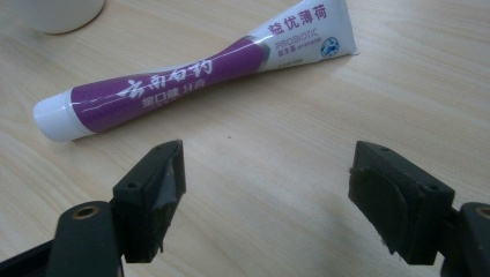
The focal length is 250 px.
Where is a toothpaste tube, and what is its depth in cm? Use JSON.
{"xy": [305, 37], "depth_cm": 15.1}
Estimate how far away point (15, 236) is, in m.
0.137
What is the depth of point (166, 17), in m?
0.216
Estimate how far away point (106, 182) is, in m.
0.146
